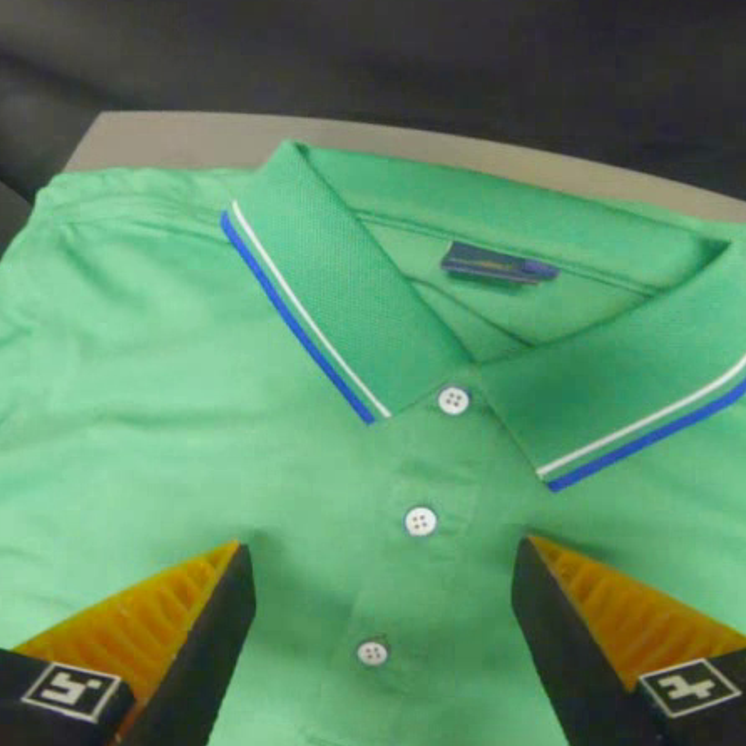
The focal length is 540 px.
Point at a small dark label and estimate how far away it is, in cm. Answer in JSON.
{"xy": [497, 266], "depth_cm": 14.5}
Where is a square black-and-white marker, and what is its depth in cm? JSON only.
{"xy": [72, 691], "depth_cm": 5.4}
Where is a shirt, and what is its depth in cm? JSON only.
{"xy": [241, 470], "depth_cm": 14.1}
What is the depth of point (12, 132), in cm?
61.0
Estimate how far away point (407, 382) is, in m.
0.14
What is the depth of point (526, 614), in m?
0.12
